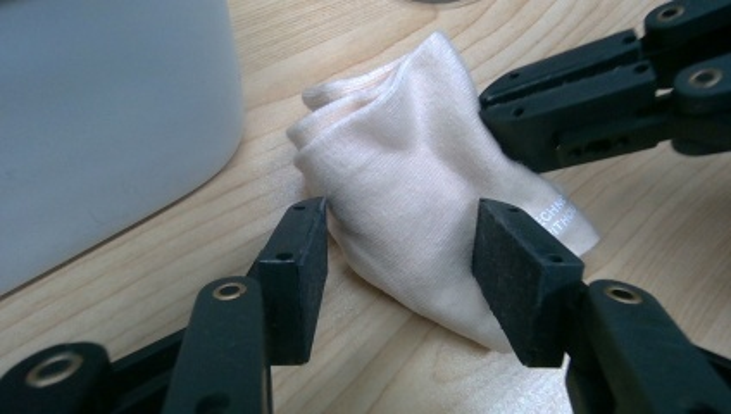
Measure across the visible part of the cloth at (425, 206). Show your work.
Physical span: about 4.8 cm
Edges: (350, 266), (501, 148)
Apparent span = sqrt((501 - 350)^2 + (266 - 148)^2) = 192 px
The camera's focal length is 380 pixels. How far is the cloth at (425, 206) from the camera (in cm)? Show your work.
Depth = focal length * physical span / apparent span = 380 * 4.8 / 192 = 9.5 cm
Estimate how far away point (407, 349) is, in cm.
10.9
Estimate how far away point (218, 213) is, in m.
0.121
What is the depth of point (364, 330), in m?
0.110
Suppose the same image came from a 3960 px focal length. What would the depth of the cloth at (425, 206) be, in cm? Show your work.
Depth = focal length * physical span / apparent span = 3960 * 4.8 / 192 = 99.0 cm
